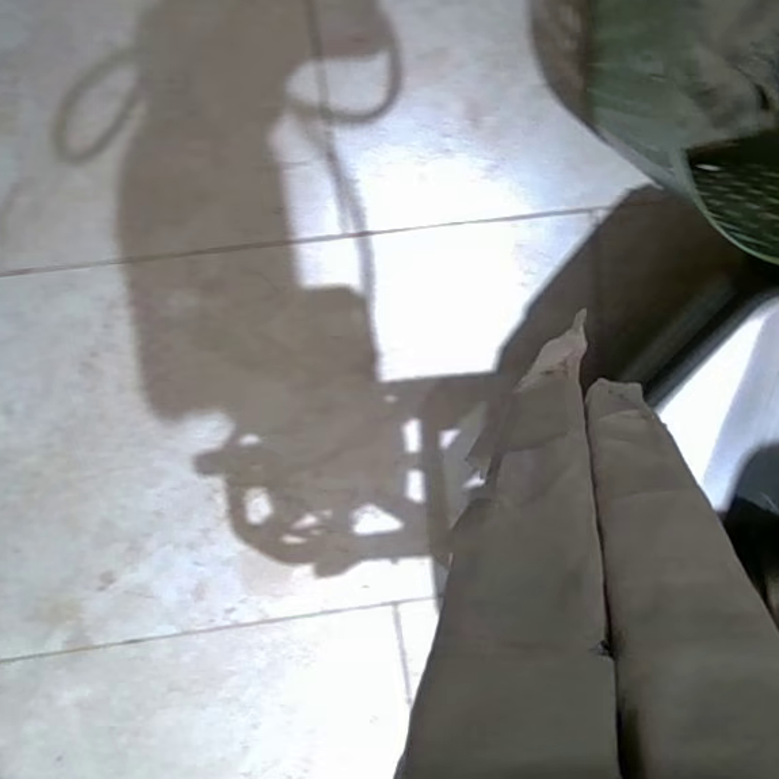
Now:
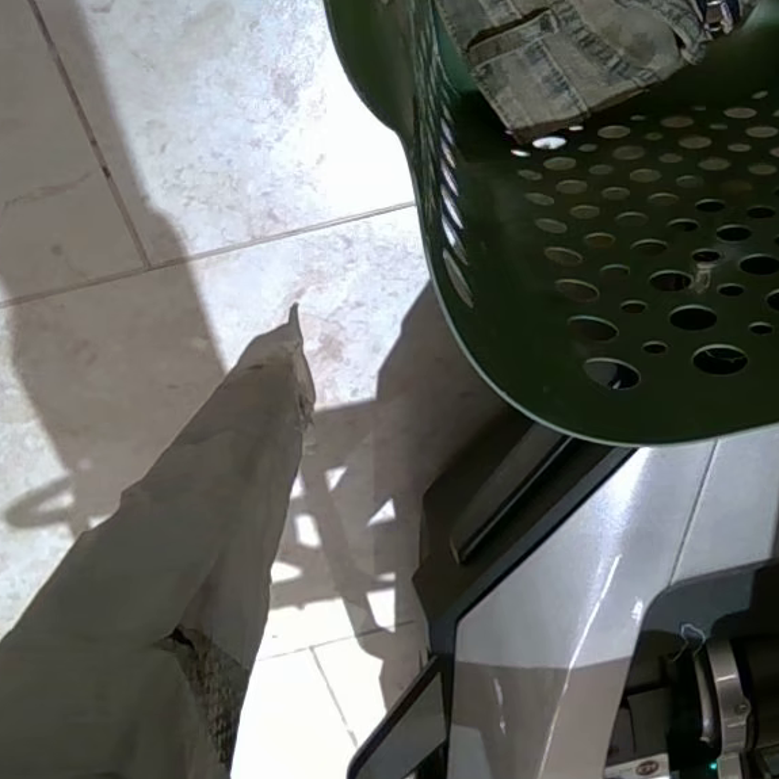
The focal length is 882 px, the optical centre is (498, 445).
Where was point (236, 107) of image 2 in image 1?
[438, 124]
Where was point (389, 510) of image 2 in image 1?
[478, 478]
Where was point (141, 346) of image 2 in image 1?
[323, 300]
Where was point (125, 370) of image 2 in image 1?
[305, 318]
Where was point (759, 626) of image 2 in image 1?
out of view
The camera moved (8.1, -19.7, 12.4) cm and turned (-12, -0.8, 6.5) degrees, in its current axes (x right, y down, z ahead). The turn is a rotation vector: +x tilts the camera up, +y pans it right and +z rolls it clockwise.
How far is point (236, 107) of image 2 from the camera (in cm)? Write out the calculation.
In image 1: (438, 124)
Lens distortion: small
Corrected for the turn = (438, 124) rotated by (12, 0.8, -6.5) degrees = (394, -96)
Disparity in y = -96 - 107 = -203 px
Pixels from centre = -96 - 445 = -541 px
Depth = (focal length * move down - pixels from centre * move ahead) / disparity = (882 * (-19.7) - (-541) * 12.4) / (-203) = (-17375.4 - (-6708.4)) / (-203) = -10667 / (-203) = 52.5 cm
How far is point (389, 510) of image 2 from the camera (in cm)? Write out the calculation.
In image 1: (478, 478)
Lens distortion: small
Corrected for the turn = (478, 478) rotated by (12, 0.8, -6.5) degrees = (483, 294)
Disparity in y = 294 - 510 = -216 px
Pixels from centre = 294 - 445 = -151 px
Depth = (focal length * move down - pixels from centre * move ahead) / disparity = (882 * (-19.7) - (-151) * 12.4) / (-216) = (-17375.4 - (-1872.4)) / (-216) = -15503 / (-216) = 71.8 cm
